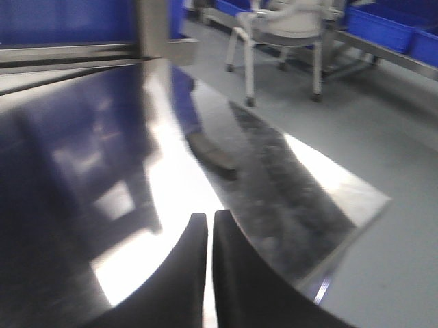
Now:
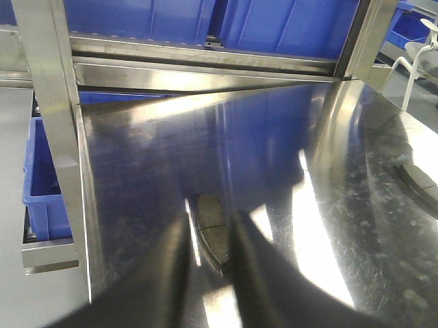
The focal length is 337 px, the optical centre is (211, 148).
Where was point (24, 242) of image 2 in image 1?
out of view
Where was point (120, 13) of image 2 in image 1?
out of view
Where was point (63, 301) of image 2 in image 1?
out of view
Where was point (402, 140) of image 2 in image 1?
[194, 110]
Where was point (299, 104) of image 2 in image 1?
[93, 94]
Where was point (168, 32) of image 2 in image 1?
out of view
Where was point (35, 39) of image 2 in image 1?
out of view
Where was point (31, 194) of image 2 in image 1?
out of view
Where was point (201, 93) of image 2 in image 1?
out of view
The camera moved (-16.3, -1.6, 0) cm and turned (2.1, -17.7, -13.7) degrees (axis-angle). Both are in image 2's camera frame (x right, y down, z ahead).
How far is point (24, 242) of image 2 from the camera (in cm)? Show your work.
In image 1: out of view, so can't triangulate
Estimated depth ≈ 87.9 cm
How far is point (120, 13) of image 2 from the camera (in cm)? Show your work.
In image 1: out of view, so can't triangulate
Estimated depth ≈ 65.9 cm
